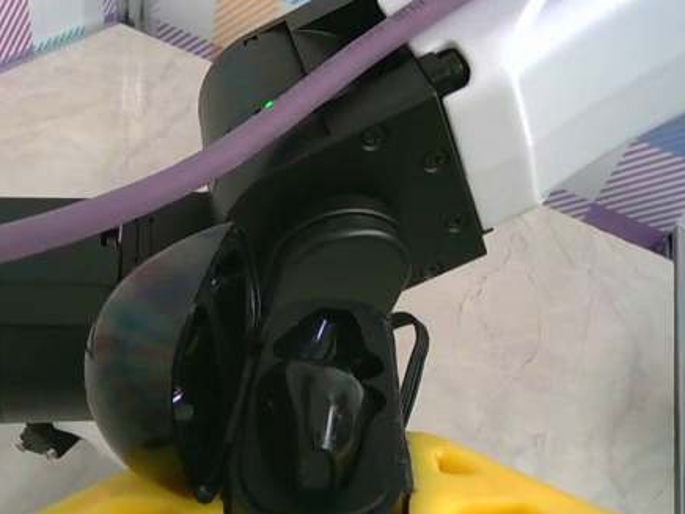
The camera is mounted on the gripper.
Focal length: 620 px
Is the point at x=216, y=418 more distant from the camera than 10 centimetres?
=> No
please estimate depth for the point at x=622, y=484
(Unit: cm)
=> 43.1
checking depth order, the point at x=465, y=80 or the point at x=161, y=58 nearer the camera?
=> point at x=465, y=80
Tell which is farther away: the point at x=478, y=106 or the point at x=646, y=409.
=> point at x=646, y=409
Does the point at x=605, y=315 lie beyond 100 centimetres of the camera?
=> No
